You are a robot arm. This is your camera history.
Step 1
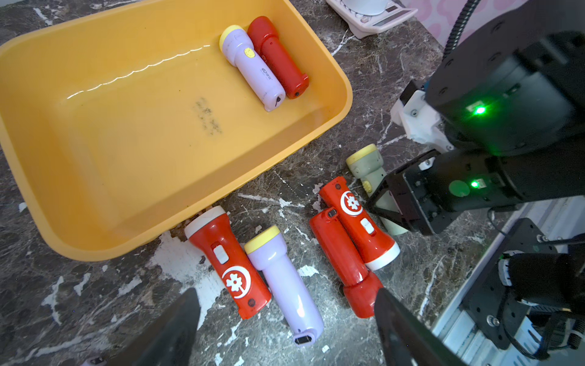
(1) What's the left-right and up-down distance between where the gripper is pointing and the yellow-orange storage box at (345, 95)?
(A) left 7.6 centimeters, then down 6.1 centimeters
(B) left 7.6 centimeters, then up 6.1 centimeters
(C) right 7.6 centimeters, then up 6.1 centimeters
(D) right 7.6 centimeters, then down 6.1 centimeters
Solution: C
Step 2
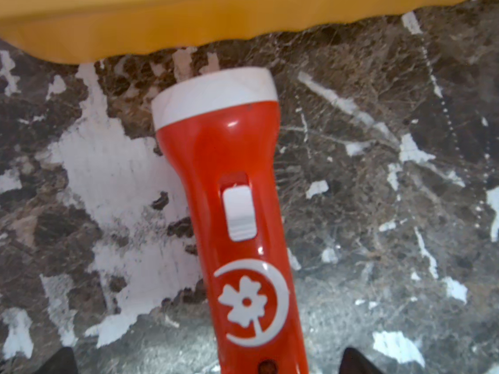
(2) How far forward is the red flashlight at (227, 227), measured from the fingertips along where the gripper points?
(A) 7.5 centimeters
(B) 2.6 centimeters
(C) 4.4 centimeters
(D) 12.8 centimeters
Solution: B
